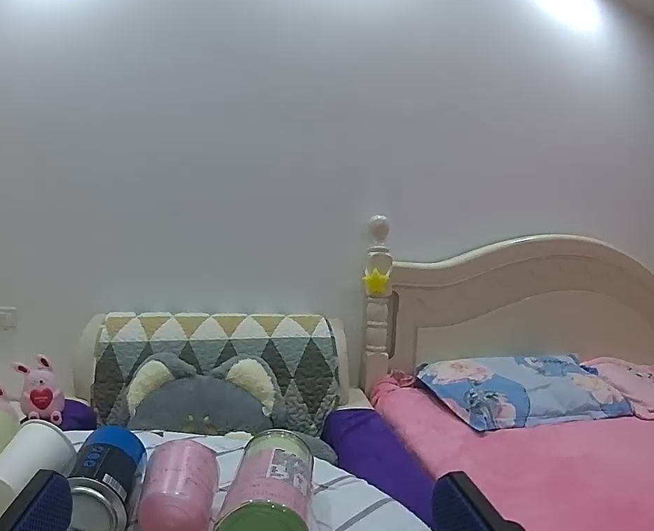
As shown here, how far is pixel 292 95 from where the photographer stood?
1.273m

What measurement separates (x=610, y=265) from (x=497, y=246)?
554 mm

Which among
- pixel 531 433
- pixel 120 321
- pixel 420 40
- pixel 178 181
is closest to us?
pixel 531 433

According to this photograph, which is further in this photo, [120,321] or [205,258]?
[205,258]

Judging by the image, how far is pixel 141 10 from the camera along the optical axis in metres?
1.192

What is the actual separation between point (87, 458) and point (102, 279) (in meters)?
1.050

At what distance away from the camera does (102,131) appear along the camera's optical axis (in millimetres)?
1182

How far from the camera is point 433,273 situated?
129.9 centimetres

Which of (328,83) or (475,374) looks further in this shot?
(328,83)

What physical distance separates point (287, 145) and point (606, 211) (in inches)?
49.65

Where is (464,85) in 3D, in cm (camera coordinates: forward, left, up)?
(136.4, -49.3, 63.9)

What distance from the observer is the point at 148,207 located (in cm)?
121.3

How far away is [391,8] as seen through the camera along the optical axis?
1324 mm

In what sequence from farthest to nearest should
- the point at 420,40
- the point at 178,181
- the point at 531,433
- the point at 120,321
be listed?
1. the point at 420,40
2. the point at 178,181
3. the point at 120,321
4. the point at 531,433

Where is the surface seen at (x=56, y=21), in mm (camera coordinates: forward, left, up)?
(1141, 878, 944)

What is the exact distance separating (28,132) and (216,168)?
2.194 feet

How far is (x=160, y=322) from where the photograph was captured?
1.120 meters

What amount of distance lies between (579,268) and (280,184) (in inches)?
43.27

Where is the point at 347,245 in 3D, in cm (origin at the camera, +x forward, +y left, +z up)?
(130.5, -6.4, 6.2)

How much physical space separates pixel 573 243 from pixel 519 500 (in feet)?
3.578

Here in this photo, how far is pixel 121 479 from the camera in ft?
0.888

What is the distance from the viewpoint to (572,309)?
1.409 meters
